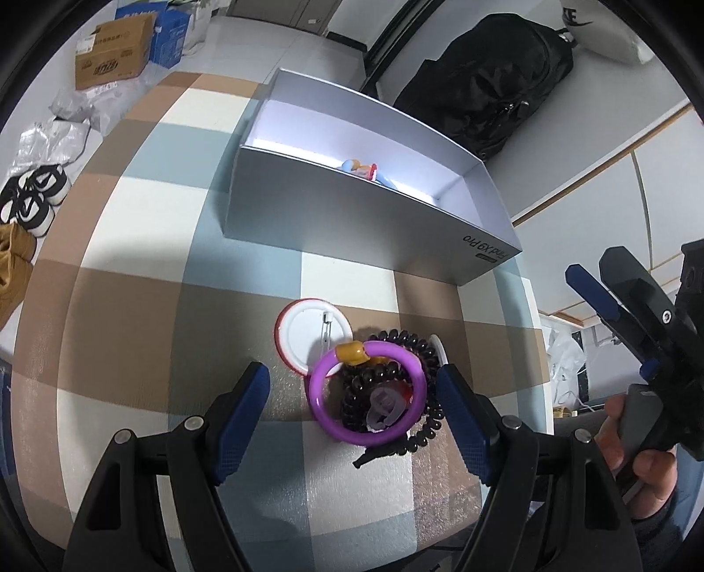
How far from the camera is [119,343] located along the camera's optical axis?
0.090 meters

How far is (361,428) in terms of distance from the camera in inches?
4.66

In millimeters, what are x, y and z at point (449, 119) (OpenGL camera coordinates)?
(180, 331, -393)

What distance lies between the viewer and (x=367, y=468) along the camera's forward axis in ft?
0.407

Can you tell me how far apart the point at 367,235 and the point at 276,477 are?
131mm

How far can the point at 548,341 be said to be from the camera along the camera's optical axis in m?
1.144

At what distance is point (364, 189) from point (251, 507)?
6.01 inches

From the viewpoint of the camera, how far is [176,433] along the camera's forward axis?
0.061 m

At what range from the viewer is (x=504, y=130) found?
14.41 inches

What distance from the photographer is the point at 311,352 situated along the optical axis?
0.437 ft

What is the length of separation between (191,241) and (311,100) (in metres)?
0.120

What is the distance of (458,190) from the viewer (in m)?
0.220

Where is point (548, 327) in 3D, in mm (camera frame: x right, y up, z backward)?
(1028, -142, -1141)

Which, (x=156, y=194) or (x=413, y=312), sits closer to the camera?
(x=156, y=194)

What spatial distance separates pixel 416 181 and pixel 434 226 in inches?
4.34

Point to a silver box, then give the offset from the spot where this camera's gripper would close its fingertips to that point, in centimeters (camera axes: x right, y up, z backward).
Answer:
(374,229), offset (1.3, 7.2, -0.8)

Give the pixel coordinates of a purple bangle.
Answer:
(368,396)

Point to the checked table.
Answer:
[132,308]

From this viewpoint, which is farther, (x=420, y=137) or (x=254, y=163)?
(x=420, y=137)

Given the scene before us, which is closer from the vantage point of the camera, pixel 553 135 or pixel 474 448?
pixel 474 448
